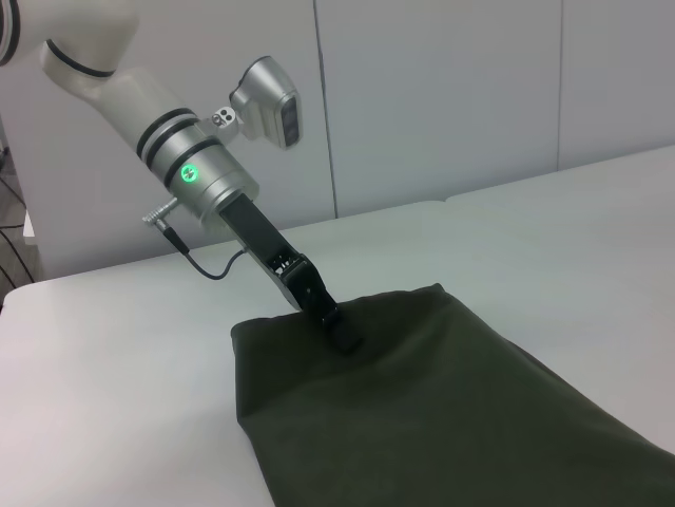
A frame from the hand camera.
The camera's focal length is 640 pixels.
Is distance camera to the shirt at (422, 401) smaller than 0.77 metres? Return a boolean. true
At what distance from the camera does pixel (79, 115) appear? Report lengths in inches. Pixel (79, 115) sits about 30.5 inches away.
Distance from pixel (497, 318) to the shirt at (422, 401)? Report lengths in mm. That's roughly 147 millimetres.
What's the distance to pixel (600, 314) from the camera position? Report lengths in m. 0.573 metres, roughly.
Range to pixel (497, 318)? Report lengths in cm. It's 58.4 centimetres away.
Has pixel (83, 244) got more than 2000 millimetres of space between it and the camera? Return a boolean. false
